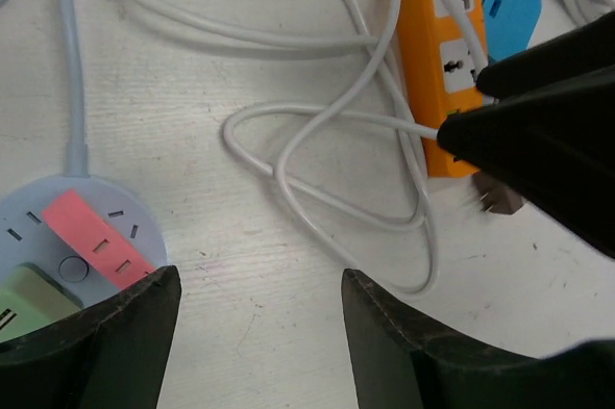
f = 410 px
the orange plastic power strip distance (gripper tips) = 222 millimetres
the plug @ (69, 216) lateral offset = 78 millimetres to the left
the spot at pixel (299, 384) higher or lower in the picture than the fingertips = lower
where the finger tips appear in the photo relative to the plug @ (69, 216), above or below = below
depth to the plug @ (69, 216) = 167 millimetres
